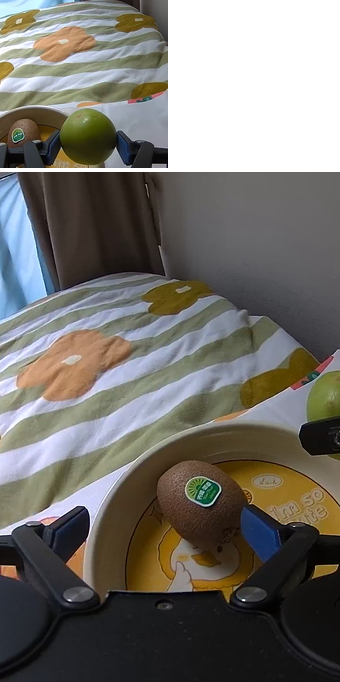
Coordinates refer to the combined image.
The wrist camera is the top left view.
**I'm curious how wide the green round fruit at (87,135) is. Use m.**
0.05 metres.

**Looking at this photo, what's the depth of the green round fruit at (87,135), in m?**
0.12 metres.

